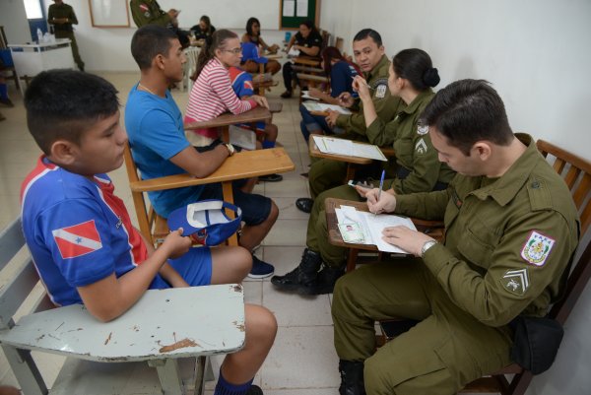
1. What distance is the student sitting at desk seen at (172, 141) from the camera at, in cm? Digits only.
168.8
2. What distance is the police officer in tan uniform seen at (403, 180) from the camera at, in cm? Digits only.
184.0
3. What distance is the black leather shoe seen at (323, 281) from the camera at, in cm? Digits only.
207.8
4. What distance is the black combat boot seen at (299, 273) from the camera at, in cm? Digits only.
207.3
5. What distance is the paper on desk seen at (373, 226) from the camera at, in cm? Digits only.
152.5
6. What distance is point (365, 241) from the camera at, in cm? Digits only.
142.8
